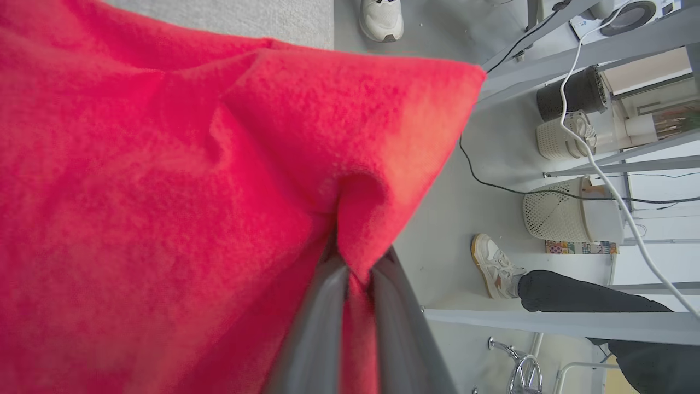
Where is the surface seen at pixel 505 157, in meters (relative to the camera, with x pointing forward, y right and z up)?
(1.264, 0.739, 0.183)

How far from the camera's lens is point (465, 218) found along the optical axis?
1036 mm

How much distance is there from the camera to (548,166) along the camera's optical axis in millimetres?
1551

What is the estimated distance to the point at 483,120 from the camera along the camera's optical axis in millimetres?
1183

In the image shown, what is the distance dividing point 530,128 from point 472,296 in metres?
1.056

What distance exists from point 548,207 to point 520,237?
0.692 ft

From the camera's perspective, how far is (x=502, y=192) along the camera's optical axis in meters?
1.213

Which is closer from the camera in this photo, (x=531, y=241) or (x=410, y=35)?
(x=410, y=35)

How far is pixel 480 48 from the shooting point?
117.5 cm

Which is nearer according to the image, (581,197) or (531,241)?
(581,197)

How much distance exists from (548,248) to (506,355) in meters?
0.614

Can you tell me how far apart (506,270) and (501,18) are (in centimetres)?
118.4

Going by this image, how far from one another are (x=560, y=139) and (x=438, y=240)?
1.003 m

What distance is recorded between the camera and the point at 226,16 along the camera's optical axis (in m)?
0.160

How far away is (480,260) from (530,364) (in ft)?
1.663

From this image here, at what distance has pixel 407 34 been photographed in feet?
2.856

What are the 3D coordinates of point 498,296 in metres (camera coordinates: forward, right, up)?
(1.039, 0.581, -0.394)

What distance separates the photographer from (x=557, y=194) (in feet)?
3.541

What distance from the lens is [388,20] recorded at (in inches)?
24.71

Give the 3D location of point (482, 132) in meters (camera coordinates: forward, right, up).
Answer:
(1.170, 0.582, 0.282)
